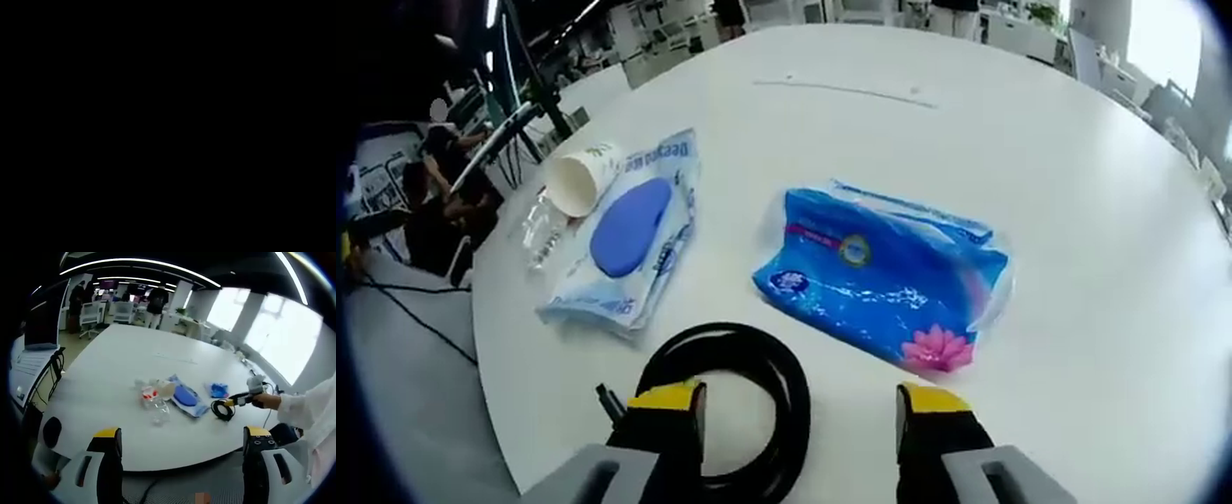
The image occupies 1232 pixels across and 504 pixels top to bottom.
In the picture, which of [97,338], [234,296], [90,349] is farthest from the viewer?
[234,296]

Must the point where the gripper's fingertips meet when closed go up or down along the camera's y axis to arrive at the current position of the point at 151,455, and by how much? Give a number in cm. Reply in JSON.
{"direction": "down", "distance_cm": 14.1}

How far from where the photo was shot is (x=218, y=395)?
0.53 metres

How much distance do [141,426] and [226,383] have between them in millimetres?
576

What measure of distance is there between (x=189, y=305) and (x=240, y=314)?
3.55 metres

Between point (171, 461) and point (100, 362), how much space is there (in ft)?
1.64

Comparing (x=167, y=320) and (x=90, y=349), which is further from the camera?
(x=167, y=320)

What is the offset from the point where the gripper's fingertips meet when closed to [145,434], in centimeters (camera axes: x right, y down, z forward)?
(-9.3, 9.9, 15.4)

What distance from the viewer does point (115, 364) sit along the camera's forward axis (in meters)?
0.46

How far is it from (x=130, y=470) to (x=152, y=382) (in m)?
0.29

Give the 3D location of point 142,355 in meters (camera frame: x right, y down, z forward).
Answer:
(-0.203, -0.147, 0.591)

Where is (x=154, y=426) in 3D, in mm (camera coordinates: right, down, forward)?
(-74, 134, 311)

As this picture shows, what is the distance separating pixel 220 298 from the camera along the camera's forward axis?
323.1 centimetres

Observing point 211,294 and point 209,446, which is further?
point 211,294

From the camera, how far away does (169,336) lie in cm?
102.0

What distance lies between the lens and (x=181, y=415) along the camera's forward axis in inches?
14.91

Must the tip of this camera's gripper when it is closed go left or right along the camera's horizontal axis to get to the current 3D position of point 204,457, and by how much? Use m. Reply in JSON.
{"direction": "right", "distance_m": 0.077}

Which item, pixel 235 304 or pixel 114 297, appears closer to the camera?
pixel 114 297

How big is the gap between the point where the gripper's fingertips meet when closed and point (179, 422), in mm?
242

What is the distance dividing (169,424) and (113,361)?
15.50 inches

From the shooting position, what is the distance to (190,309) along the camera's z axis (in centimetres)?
507.1

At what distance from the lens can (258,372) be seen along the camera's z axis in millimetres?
1289

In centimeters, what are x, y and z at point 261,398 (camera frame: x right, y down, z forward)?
(32.7, 6.7, 35.3)

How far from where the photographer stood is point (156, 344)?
762 mm

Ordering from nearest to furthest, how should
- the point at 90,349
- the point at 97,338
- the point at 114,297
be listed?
the point at 90,349 → the point at 97,338 → the point at 114,297

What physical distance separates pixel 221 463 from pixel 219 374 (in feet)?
1.92

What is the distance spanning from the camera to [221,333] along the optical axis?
251.9 centimetres
